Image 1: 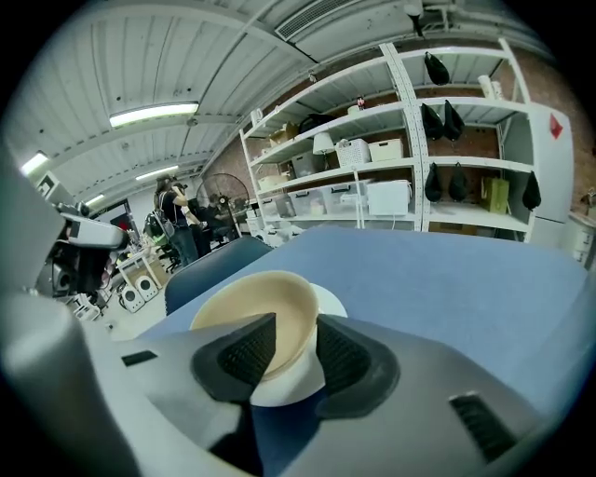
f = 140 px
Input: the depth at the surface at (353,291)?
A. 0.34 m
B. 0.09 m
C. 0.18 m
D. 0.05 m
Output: C.
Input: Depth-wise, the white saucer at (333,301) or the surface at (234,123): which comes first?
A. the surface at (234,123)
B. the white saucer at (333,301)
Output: B.
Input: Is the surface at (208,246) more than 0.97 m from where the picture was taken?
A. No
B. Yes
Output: B.
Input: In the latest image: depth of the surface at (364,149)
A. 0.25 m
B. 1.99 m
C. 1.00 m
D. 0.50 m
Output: C.
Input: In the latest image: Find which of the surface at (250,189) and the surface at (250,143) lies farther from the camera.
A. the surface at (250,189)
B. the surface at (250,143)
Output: A.
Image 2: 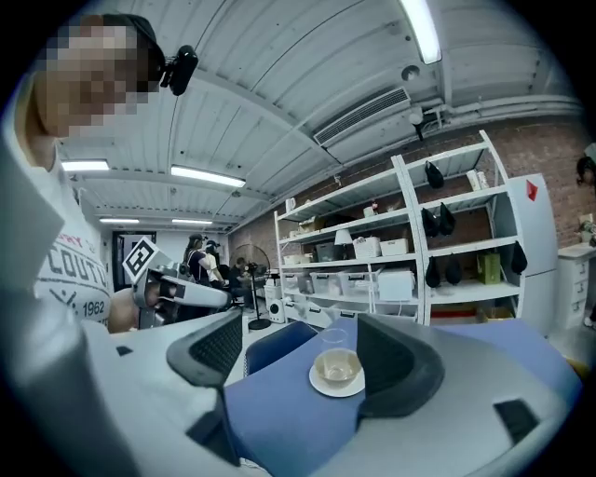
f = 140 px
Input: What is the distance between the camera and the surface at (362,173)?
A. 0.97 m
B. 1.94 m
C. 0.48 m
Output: B.
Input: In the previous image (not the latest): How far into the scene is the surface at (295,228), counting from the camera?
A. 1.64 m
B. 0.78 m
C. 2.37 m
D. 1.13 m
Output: A.
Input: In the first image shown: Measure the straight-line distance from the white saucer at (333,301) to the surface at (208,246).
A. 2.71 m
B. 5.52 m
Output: A.
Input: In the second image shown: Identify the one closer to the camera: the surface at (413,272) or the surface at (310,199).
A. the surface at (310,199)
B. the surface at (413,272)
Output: B.
